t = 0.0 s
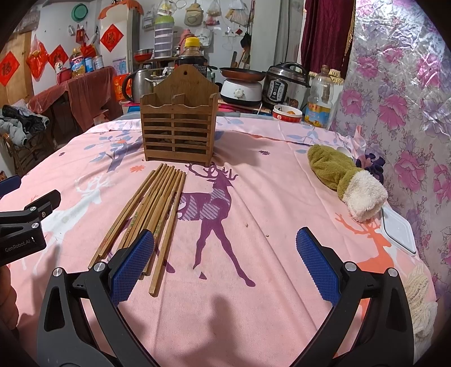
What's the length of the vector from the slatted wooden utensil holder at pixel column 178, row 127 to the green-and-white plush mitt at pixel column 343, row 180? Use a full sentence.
The vector from the slatted wooden utensil holder at pixel column 178, row 127 to the green-and-white plush mitt at pixel column 343, row 180 has a length of 318 mm.
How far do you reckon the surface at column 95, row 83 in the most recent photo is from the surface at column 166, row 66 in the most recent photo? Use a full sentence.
As the crow flies, the surface at column 95, row 83 in the most recent photo to the surface at column 166, row 66 in the most recent photo is 890 mm.
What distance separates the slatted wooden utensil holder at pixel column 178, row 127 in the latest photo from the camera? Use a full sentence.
The slatted wooden utensil holder at pixel column 178, row 127 in the latest photo lies at roughly 305 mm from the camera.
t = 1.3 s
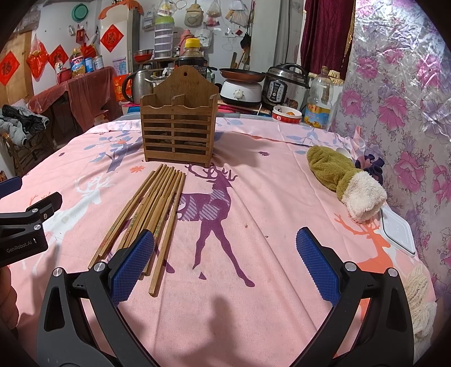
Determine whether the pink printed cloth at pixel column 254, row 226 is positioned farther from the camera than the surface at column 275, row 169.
No.
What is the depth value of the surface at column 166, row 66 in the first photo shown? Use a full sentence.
The z-distance from the camera to the surface at column 166, row 66 in the first photo shown is 1709 mm.
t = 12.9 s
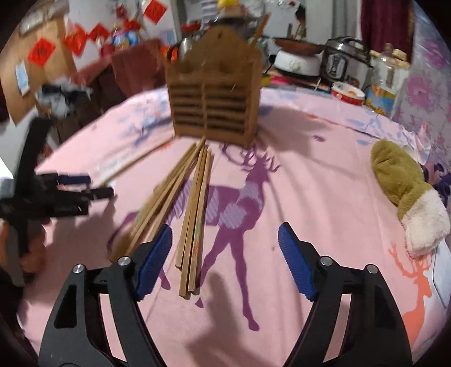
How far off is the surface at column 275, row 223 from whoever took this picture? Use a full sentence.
The camera depth at the surface at column 275, row 223 is 168 mm.
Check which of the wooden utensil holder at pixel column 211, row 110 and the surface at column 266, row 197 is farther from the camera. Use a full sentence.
Of the wooden utensil holder at pixel column 211, row 110 and the surface at column 266, row 197, the more remote from the camera is the wooden utensil holder at pixel column 211, row 110.
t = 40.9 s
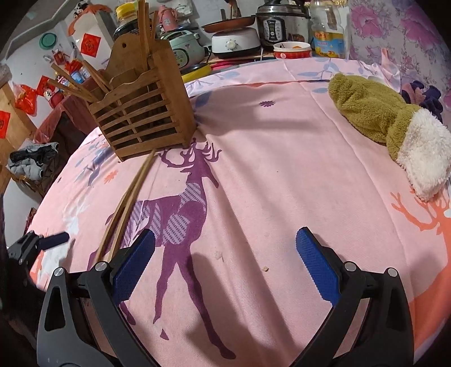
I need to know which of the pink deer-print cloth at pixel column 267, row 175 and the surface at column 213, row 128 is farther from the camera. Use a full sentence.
Comparing how far the pink deer-print cloth at pixel column 267, row 175 and the surface at column 213, row 128 are from the camera, the farther is the surface at column 213, row 128.
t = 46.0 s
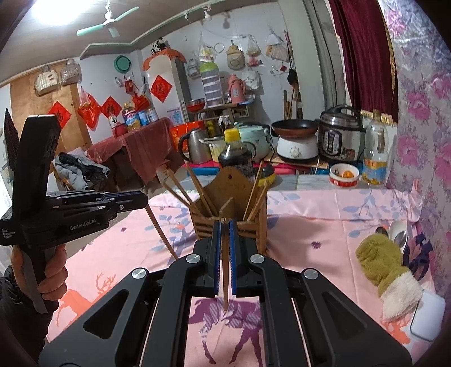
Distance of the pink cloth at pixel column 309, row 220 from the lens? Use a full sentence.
The camera depth at the pink cloth at pixel column 309, row 220 is 421 mm.
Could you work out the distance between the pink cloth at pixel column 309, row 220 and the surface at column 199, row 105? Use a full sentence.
The estimated distance from the surface at column 199, row 105 to the pink cloth at pixel column 309, row 220 is 2000 mm.
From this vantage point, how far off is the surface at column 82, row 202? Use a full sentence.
The z-distance from the camera to the surface at column 82, row 202 is 153 mm.
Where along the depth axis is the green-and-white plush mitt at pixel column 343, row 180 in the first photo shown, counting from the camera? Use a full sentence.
The estimated depth of the green-and-white plush mitt at pixel column 343, row 180 in the first photo shown from the camera is 262 mm.
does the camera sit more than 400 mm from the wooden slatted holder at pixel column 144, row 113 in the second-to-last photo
No.
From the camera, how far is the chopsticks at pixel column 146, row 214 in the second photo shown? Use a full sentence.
The camera sees the chopsticks at pixel column 146, row 214 in the second photo shown at a depth of 217 mm.
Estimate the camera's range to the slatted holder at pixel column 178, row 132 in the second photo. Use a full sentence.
The camera is separated from the slatted holder at pixel column 178, row 132 in the second photo by 312 mm.
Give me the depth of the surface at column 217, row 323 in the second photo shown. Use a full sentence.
The camera's distance to the surface at column 217, row 323 in the second photo shown comes out to 119 mm.
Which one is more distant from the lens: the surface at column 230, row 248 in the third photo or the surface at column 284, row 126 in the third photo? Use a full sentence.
Looking at the surface at column 230, row 248 in the third photo and the surface at column 284, row 126 in the third photo, the one further back is the surface at column 284, row 126 in the third photo.
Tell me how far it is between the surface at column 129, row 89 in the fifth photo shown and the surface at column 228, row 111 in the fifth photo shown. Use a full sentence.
Going straight from the surface at column 129, row 89 in the fifth photo shown to the surface at column 228, row 111 in the fifth photo shown covers 1853 mm.
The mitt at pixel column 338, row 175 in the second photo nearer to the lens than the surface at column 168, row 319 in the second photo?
No.
